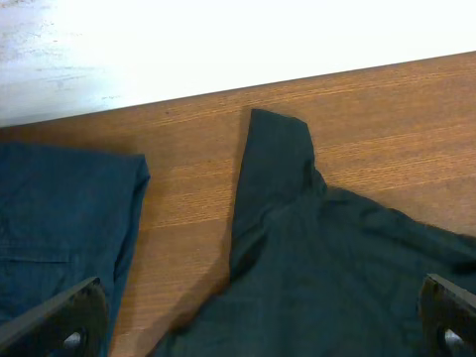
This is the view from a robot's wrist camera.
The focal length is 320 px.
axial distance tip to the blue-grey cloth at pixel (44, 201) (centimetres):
20.4
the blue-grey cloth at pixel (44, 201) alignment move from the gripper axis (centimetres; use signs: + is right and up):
[-22.0, -8.8]
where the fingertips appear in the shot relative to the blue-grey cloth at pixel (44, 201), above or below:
below
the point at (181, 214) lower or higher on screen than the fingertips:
higher
